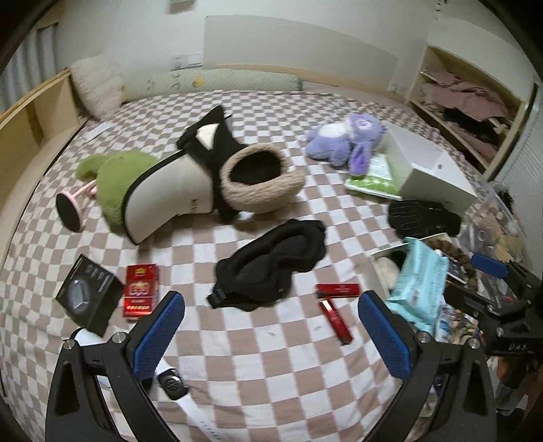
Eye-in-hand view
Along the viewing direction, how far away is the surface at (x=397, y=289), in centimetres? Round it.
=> 26 centimetres.
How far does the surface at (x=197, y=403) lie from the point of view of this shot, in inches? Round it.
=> About 8 inches from the camera.
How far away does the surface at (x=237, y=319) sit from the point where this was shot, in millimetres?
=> The camera is 283 millimetres from the surface at (x=237, y=319).
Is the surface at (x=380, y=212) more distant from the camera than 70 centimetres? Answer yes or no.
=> no
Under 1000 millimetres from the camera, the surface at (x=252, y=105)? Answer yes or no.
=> yes
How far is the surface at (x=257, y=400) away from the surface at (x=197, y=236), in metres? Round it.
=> approx 0.29 metres
